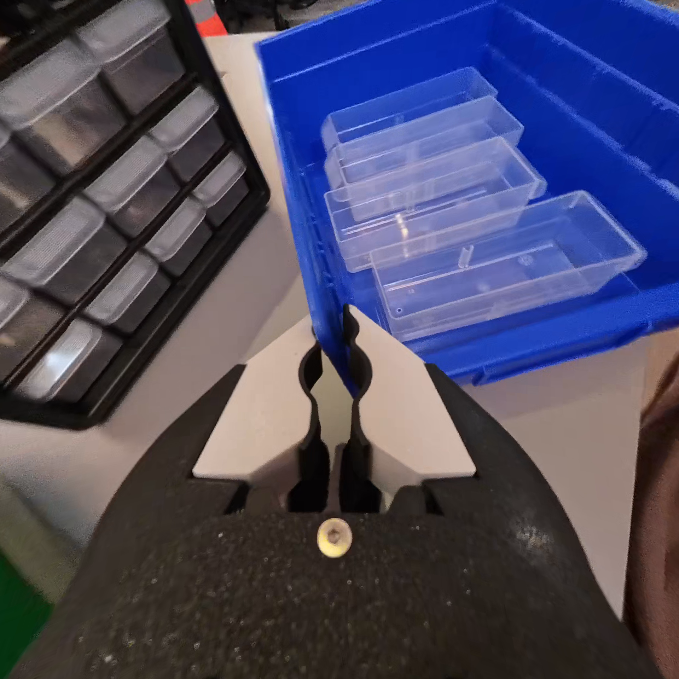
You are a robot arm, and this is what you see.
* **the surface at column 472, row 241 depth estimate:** 21cm
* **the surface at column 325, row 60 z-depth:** 24cm
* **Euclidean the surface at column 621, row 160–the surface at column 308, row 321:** 22cm
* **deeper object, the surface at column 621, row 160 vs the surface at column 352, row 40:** the surface at column 352, row 40
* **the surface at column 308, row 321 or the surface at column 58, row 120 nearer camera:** the surface at column 308, row 321
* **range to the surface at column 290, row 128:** 27cm
